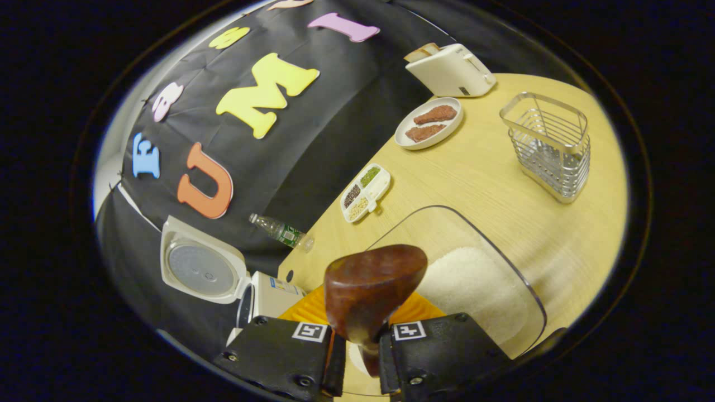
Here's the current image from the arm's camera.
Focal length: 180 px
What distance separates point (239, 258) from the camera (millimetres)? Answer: 295
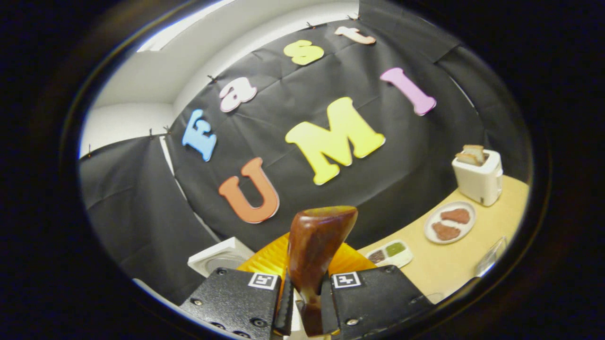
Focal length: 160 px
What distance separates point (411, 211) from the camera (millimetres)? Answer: 565
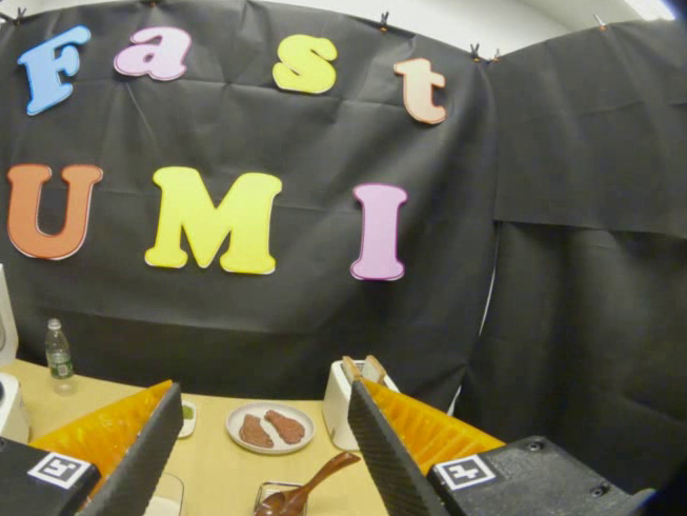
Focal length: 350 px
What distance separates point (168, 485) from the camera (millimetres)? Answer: 408
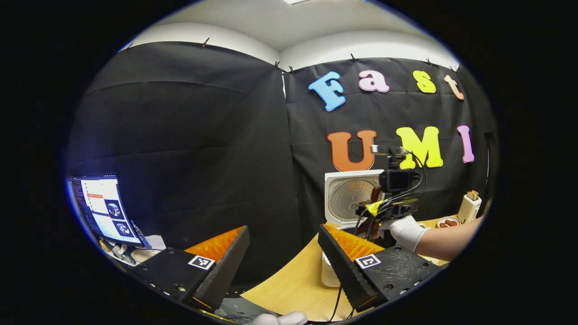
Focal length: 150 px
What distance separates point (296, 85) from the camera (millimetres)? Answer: 979
